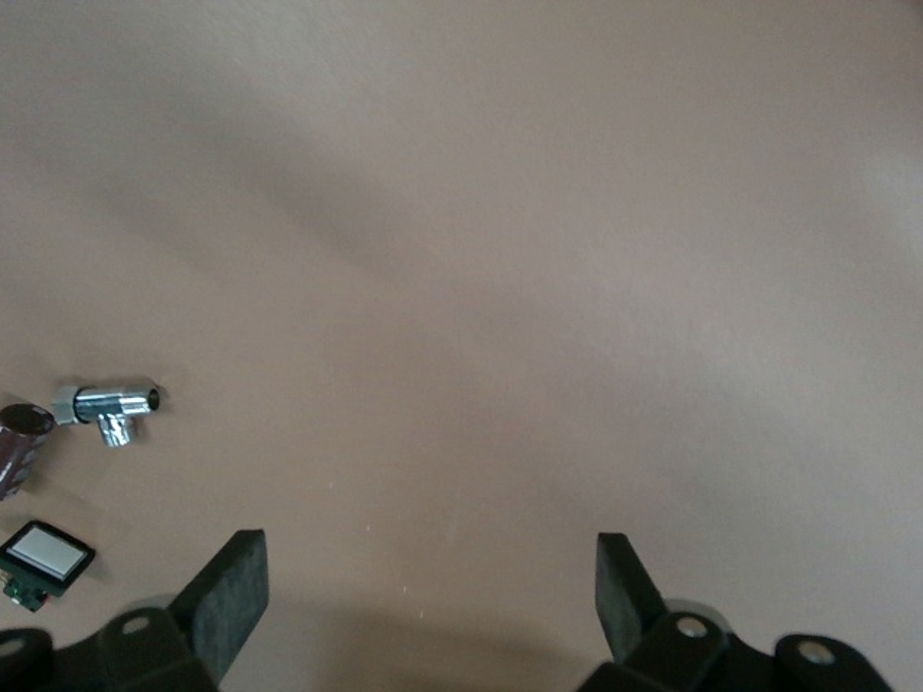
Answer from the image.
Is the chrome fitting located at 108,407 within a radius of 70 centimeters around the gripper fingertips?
yes
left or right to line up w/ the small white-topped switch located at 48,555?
left
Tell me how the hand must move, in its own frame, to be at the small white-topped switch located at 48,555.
27.7 centimeters to the left / 9.6 centimeters down / 20.8 centimeters forward
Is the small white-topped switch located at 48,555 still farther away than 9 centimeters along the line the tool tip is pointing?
yes
